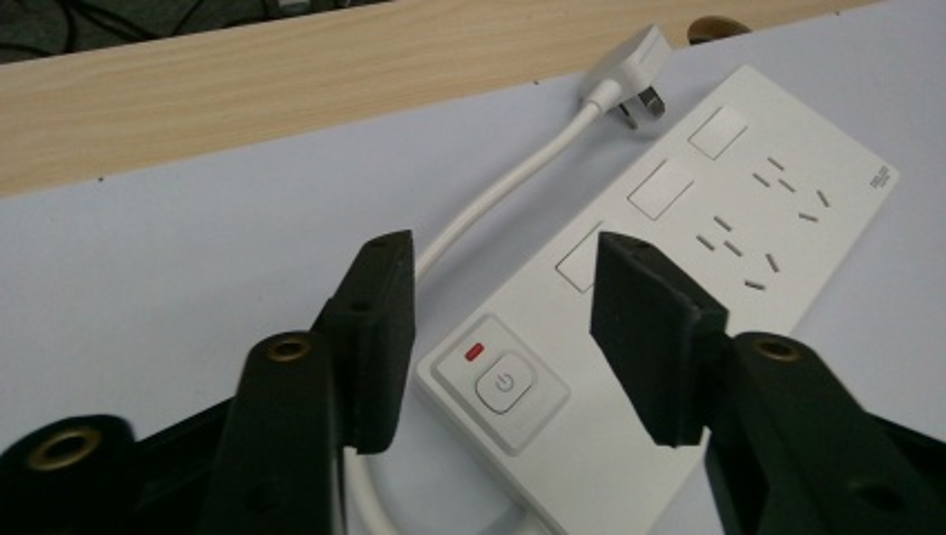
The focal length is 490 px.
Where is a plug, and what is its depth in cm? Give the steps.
Location: (619, 79)
Edge pixels: (610, 52), (663, 111)
Span in pixels = √((663 - 610)² + (111 - 52)²) = 79 px
Real span ≈ 3.7 cm
Distance from the camera = focal length × real span / span in pixels = 490 × 3.7 / 79 = 22.9 cm
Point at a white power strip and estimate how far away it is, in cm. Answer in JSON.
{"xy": [753, 192], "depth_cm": 19.5}
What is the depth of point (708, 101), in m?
0.213
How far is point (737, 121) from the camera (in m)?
0.209
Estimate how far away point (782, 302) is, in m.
0.177
